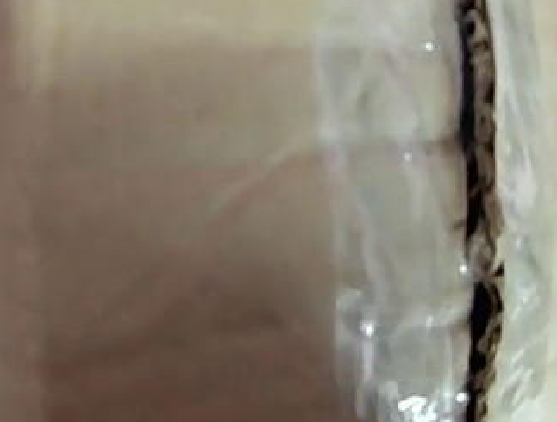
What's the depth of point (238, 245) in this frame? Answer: about 83 millimetres
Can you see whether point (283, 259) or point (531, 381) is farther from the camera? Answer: point (531, 381)
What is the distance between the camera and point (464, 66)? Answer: about 106 millimetres
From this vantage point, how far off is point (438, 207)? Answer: about 104 millimetres
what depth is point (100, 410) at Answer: about 74 millimetres
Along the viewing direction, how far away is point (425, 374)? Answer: about 106 millimetres
